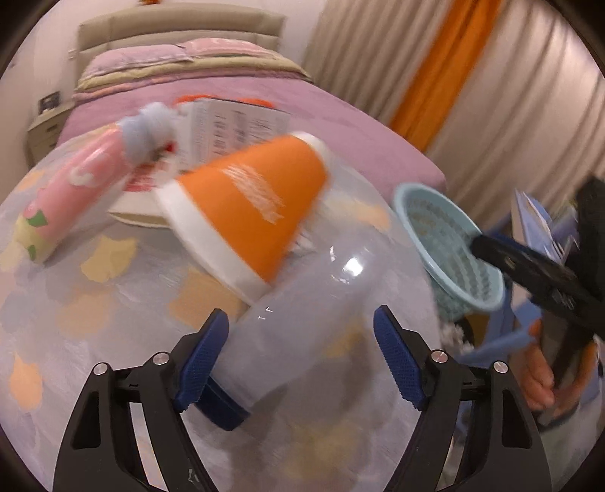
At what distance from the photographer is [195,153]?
0.14 meters

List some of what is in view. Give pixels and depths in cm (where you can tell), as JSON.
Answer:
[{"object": "basket", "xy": [450, 242], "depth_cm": 44.0}, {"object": "clear plastic bottle", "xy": [303, 322]}, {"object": "white carton", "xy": [227, 133], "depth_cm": 15.7}, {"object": "pink bottle", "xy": [72, 197]}, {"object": "cloth-covered table", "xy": [95, 303]}, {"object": "orange-and-white tub", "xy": [250, 212], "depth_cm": 13.3}]

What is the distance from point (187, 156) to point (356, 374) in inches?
7.98

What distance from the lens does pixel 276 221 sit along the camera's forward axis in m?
0.14

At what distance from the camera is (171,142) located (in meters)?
0.15

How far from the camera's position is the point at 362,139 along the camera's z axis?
94.6cm

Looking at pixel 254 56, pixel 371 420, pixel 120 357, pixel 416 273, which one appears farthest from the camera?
pixel 254 56

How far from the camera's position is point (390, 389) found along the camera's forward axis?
157mm

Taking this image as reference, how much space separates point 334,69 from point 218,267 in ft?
8.29

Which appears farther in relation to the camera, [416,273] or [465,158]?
[465,158]

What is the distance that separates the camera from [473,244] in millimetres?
132

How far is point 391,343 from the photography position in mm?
92

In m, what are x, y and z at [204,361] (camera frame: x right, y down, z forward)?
(-0.039, 0.044, 0.079)

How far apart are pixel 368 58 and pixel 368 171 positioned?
5.561 feet

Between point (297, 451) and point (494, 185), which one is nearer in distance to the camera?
point (297, 451)

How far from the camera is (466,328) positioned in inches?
32.88

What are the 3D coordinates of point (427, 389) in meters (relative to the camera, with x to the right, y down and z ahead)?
(0.041, 0.046, 0.059)

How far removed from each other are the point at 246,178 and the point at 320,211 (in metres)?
0.12
